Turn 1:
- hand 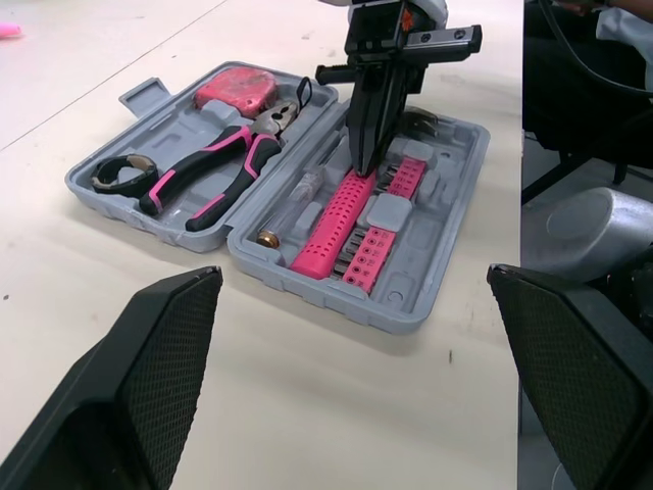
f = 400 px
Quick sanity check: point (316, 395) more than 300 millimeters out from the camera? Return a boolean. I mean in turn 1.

False

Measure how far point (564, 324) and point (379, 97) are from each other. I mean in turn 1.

209 millimeters

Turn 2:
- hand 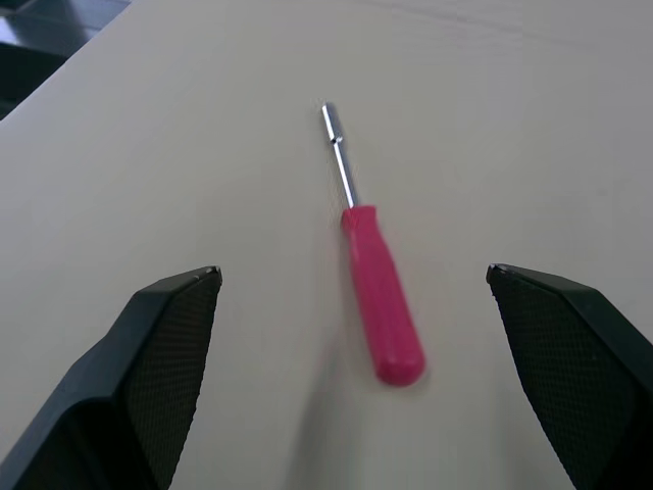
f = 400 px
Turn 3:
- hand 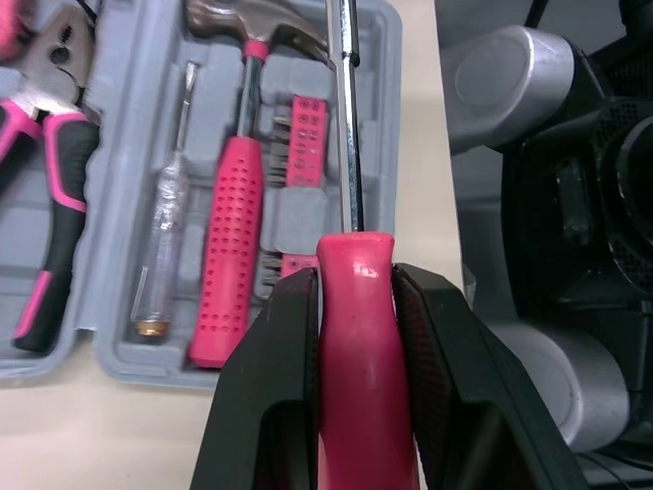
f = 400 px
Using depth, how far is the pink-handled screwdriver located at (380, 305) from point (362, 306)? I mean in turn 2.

9 millimeters

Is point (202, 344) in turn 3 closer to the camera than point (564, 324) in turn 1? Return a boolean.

False

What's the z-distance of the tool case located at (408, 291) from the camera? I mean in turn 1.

215 millimeters

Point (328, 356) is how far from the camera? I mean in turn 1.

198 millimeters

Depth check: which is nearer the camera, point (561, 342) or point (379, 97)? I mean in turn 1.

Point (561, 342)

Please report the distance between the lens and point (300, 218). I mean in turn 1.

247 millimeters

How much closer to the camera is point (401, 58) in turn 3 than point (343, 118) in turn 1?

112 millimeters

